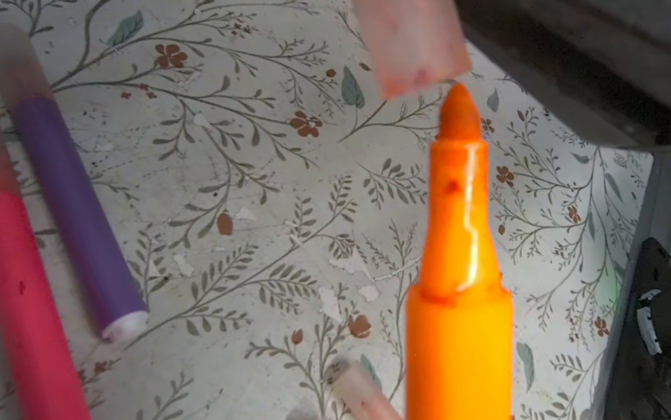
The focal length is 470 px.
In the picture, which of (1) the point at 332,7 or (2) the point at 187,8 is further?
(1) the point at 332,7

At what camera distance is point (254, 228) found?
24.8 centimetres

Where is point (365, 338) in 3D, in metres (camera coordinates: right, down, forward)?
(0.017, 0.060, 0.245)

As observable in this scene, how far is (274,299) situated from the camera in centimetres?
23.6

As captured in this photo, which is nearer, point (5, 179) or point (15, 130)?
point (5, 179)

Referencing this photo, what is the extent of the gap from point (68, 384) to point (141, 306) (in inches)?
1.20

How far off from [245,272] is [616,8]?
0.204 metres

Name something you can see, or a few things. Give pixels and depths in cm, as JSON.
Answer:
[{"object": "pale pen cap", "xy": [405, 5], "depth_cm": 6.6}, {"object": "orange pen", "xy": [457, 347], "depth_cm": 6.0}]

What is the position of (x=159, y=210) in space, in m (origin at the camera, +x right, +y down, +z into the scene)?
(-0.074, 0.000, 0.235)

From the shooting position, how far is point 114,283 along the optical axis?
0.201 m

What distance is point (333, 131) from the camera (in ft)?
0.975

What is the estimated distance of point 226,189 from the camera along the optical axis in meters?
0.251

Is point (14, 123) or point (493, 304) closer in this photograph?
point (493, 304)

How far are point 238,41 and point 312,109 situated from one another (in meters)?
0.055

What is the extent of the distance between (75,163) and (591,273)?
336mm

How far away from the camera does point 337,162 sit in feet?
0.947

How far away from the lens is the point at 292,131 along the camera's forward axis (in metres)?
0.284

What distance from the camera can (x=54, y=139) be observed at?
8.58 inches
